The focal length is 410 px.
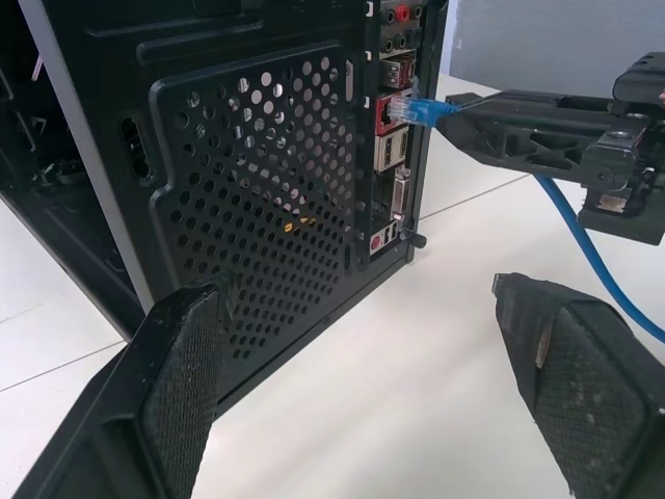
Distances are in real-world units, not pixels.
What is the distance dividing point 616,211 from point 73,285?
345mm

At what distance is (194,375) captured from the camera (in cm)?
7.5

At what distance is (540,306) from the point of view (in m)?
0.079

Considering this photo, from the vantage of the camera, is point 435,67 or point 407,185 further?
point 407,185

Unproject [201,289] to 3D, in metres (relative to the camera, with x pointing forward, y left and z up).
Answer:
(0.086, 0.028, -0.008)

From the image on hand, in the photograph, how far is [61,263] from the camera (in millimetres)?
322

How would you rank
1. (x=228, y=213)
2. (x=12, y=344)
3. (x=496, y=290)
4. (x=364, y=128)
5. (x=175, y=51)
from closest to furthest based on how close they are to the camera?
(x=496, y=290) → (x=175, y=51) → (x=228, y=213) → (x=364, y=128) → (x=12, y=344)

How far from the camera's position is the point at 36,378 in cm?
24.1

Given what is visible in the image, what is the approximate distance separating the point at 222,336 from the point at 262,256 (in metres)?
0.102

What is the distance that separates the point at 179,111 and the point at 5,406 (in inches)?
8.17

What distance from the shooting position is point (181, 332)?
0.231ft

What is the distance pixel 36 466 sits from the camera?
54mm

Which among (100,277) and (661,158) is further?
(100,277)

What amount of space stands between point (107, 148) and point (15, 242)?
313 millimetres

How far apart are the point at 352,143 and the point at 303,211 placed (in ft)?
0.141

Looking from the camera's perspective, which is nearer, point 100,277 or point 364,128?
point 364,128

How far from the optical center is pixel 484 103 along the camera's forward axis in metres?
0.182

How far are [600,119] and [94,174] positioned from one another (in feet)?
0.576

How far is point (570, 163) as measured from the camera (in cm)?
15.3

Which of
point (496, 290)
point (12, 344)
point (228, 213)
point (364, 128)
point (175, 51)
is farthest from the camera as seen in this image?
point (12, 344)

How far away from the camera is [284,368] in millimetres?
245

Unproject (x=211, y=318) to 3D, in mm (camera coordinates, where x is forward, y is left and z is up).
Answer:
(85, 25, -14)

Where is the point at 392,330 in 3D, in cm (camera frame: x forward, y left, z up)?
(26.8, -3.9, -5.1)
